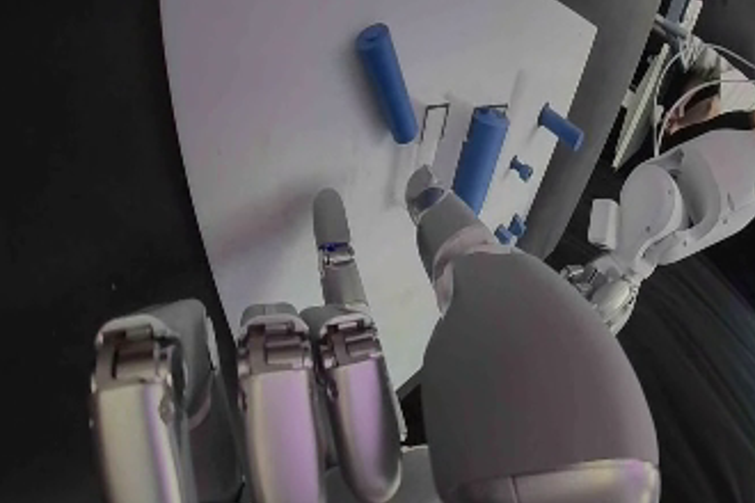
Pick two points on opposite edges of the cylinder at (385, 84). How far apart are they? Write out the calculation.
Actual span ≈ 5.0 cm
Opposite edges: (368, 28), (404, 144)
Apparent span = √((404 − 368)² + (144 − 28)²) = 121 px
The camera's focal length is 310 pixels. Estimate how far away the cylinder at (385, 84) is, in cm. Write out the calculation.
Distance = focal length × actual span ÷ apparent span = 310 × 5.0 ÷ 121 = 12.8 cm
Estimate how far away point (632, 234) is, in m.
0.336
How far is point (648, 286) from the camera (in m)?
1.434
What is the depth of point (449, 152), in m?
0.189
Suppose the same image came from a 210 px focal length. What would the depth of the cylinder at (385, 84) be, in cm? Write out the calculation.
Distance = focal length × actual span ÷ apparent span = 210 × 5.0 ÷ 121 = 8.7 cm
